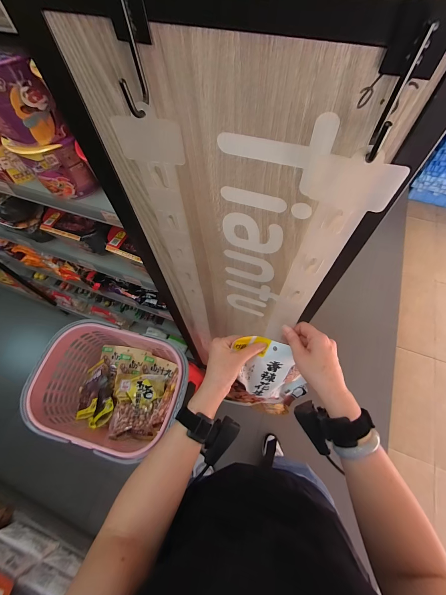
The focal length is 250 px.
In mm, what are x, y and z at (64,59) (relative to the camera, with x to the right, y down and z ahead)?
(-139, -210, 223)

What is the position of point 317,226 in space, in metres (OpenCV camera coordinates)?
(0.091, -0.068, 0.245)

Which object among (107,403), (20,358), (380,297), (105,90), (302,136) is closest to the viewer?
(302,136)

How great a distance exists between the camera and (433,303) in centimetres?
182.2

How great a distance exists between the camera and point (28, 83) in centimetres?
34.4

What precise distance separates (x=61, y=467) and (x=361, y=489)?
1492mm

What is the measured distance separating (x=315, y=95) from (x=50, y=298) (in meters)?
1.596

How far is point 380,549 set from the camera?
294 mm

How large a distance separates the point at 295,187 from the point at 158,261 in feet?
1.029

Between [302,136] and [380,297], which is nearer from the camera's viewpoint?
[302,136]

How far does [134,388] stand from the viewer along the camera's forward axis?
2.544ft

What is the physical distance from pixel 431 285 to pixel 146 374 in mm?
2078

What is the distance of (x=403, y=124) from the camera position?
175 mm

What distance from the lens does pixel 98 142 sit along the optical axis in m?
0.292

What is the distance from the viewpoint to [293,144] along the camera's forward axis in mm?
213

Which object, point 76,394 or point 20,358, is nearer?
point 76,394

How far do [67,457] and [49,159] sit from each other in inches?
56.91

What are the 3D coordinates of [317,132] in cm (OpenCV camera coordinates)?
(7.4, -13.0, 19.9)

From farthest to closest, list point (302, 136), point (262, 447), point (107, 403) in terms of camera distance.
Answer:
1. point (262, 447)
2. point (107, 403)
3. point (302, 136)

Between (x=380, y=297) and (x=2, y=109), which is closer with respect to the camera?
(x=2, y=109)

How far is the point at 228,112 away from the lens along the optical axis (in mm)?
210

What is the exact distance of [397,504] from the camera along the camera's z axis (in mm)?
295

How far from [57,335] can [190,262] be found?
572 mm
